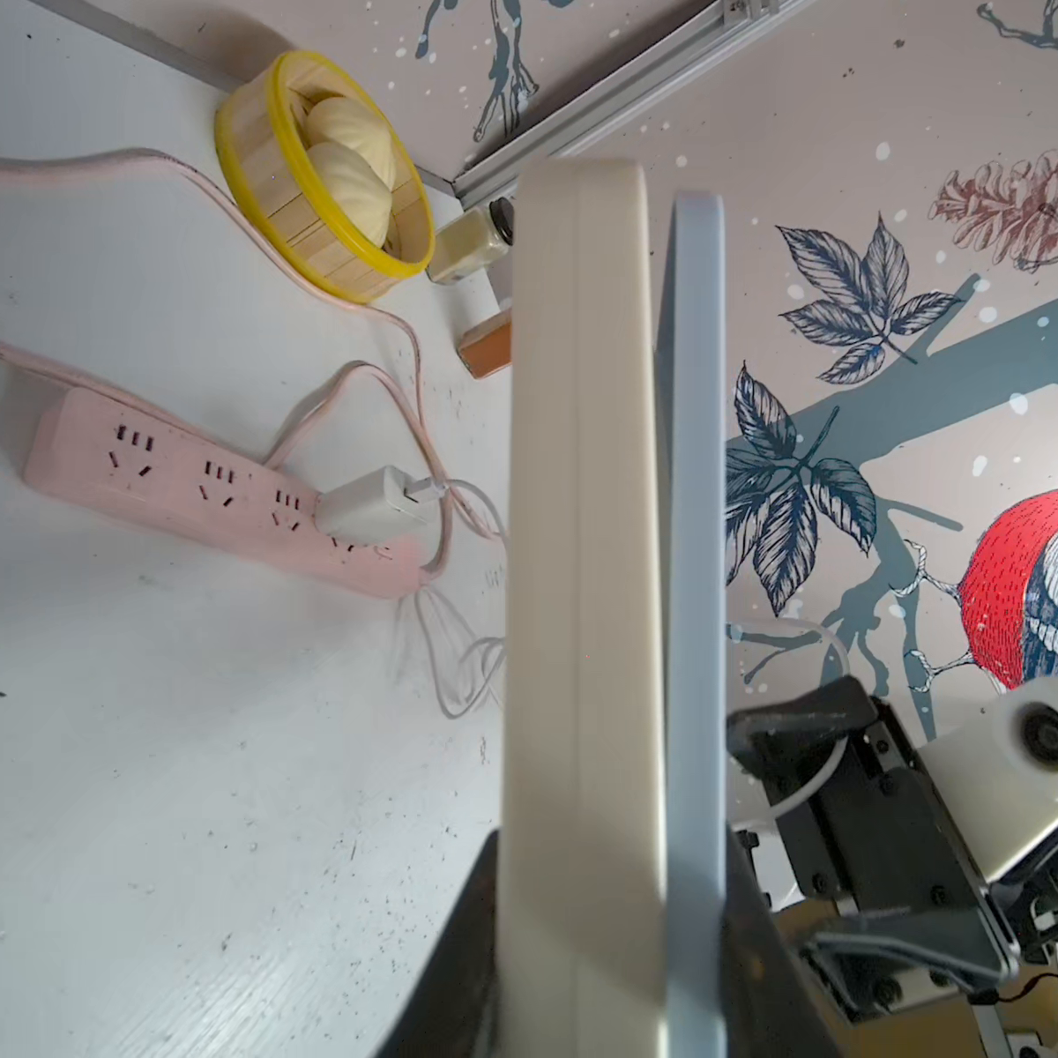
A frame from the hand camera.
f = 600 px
(1) Suppose a bug flipped the camera feed horizontally. Would the pink power strip then show up to the left or right of the white adapter?
Solution: Right
(2) To correct an aim that landed on the white adapter when the pink power strip was the target, which way in the image should it move, left or right?
Solution: Left
